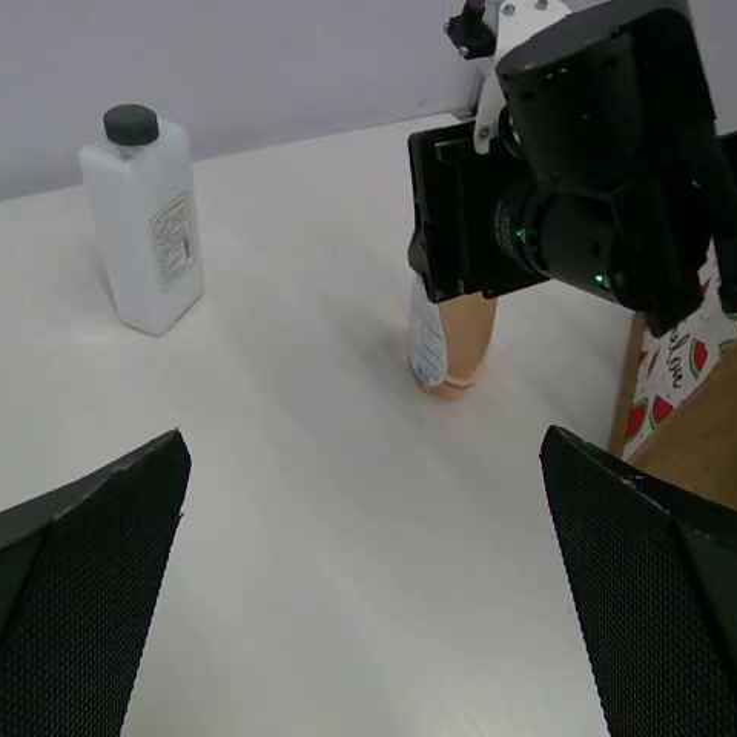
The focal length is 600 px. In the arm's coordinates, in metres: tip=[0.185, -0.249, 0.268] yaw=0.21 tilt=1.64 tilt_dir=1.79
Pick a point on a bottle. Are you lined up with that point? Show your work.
Bottle: pixel (138, 169)
Where the gripper would land if lowered straight down: (312, 721)
Error right in the image ≈ -0.147 m
Error up in the image ≈ 0.292 m
Image right, in the arm's axes = (cos(yaw), sin(yaw)) = (cos(0.21), sin(0.21)) = (0.978, 0.208)
Image up, in the arm's axes = (-sin(yaw), cos(yaw)) = (-0.208, 0.978)
Move = error right × image right + error up × image up = -0.147 × (0.978, 0.208) + 0.292 × (-0.208, 0.978) = (-0.205, 0.255) m
Target = tip + move = (0.185, -0.249) + (-0.205, 0.255) = (-0.020, 0.006) m
Length of the move = √((-0.205)² + 0.255²) = 0.327 m
Lined up (within 0.02 m)? 0.327 ≥ 0.02, so no
